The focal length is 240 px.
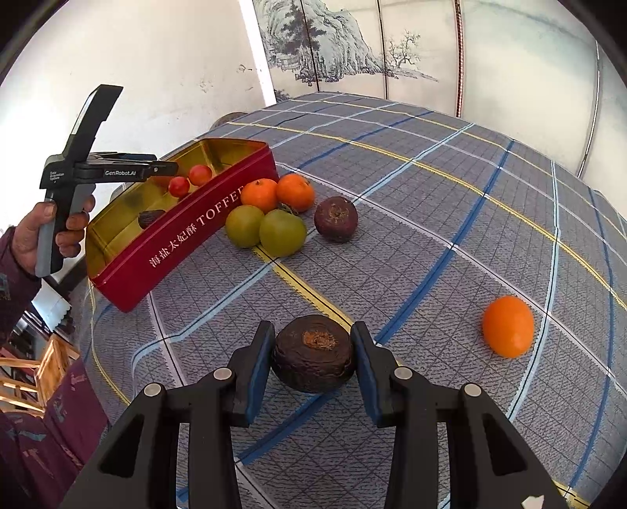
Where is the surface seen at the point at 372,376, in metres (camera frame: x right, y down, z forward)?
(0.020, 0.037, 0.074)

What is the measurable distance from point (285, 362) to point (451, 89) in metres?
0.983

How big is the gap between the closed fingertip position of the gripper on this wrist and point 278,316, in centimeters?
3.9

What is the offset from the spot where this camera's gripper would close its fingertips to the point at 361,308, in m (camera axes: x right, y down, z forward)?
(0.031, -0.008, 0.025)

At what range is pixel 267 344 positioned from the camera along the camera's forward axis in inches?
3.74

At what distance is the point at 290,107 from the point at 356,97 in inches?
7.66

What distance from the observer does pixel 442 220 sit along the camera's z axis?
0.644ft

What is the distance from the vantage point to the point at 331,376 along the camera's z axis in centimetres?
9.0

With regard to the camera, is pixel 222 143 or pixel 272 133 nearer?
pixel 222 143

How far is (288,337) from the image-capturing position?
0.327 ft

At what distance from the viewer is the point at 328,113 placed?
18.06 inches

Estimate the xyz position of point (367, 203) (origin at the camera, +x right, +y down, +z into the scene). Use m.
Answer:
(0.053, -0.061, 0.225)

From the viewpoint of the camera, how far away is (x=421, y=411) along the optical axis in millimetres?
53

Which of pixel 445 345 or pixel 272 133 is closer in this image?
pixel 445 345

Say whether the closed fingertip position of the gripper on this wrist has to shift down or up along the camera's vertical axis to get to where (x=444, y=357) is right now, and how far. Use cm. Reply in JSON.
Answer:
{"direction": "down", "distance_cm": 1.9}

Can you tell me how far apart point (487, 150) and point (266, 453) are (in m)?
0.474

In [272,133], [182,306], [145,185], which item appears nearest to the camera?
[182,306]

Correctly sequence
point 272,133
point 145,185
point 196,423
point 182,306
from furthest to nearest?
1. point 272,133
2. point 145,185
3. point 182,306
4. point 196,423

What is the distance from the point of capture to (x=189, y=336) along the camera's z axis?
0.157 meters

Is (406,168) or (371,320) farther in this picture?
(406,168)

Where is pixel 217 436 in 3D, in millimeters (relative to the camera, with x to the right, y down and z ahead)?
(-24, 43, 45)

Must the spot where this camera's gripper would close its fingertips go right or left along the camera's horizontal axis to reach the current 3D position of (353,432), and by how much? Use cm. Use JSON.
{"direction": "right", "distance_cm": 2.1}

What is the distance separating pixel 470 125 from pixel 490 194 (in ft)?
1.005

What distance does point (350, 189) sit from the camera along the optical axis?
0.244 m

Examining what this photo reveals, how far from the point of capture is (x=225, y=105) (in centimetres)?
141.0

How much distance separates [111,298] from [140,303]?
3.1 centimetres

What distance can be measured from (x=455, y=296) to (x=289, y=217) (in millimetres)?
134
